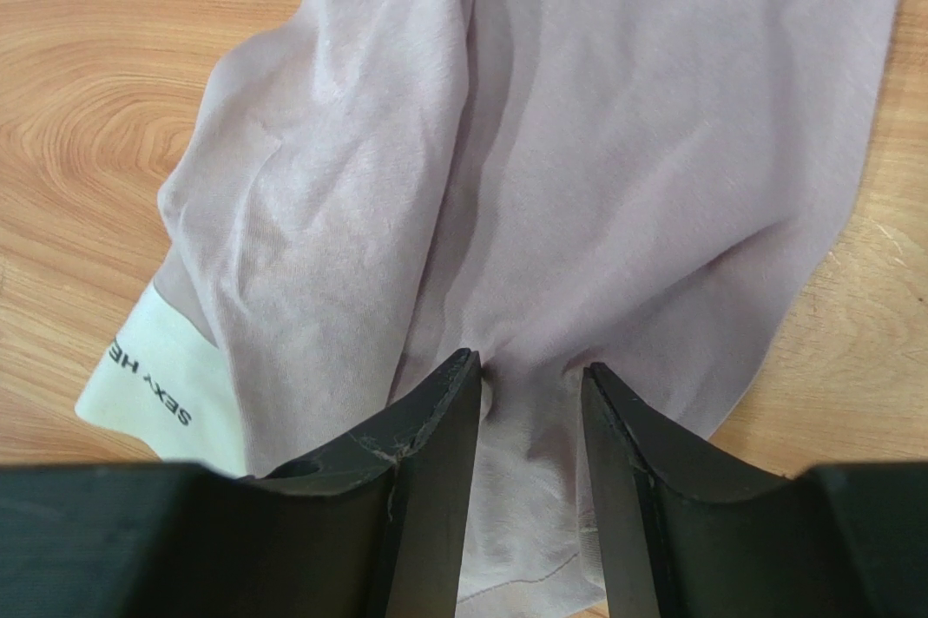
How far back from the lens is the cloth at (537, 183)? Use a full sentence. The camera sees the cloth at (537, 183) at a depth of 0.145 meters.
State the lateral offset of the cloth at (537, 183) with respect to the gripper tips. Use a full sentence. The side offset from the fingertips to the cloth at (537, 183) works out to 0.001 meters to the right.
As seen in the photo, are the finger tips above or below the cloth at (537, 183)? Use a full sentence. The finger tips appear below the cloth at (537, 183) in the photo.
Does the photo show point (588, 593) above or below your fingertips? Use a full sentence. In the photo, point (588, 593) is below the fingertips.
